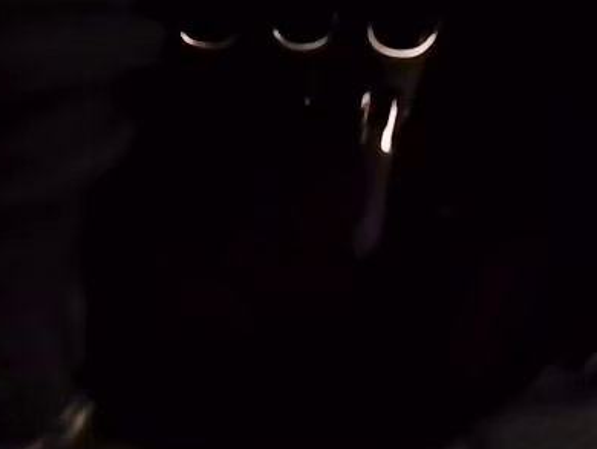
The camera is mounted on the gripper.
Need depth of point 117,143 from the camera. Roughly is fine.
=> 98mm
When you look at this picture and think about how far things are from the camera, which would you say is nearer, point 37,345 or point 544,382?
=> point 37,345
Does the gap between the lens and point 19,327 exceed 50mm? Write 1 for yes and 0 for no.
=> 1
Say whether point 22,325 is located less than 50mm from the camera that shot this. Write 1 for yes and 0 for no.
=> 0
What's the depth of point 583,419 in this frame? Roughly is fine.
=> 74mm
